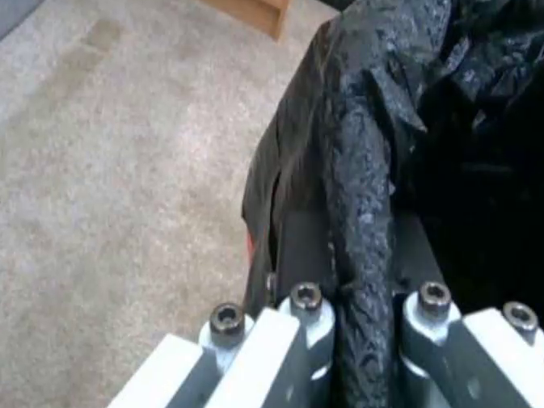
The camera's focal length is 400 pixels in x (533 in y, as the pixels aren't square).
Depth comparison between the point at column 103, row 177 and the point at column 191, row 140: which is farther?
=> the point at column 191, row 140
How far does the point at column 358, row 303 sit from the point at column 191, row 140 in m? No need to be exact.
=> 0.55 m
How far away does the point at column 393, row 355 sit from the point where this was shot in m? No need to be exact.
=> 0.09 m
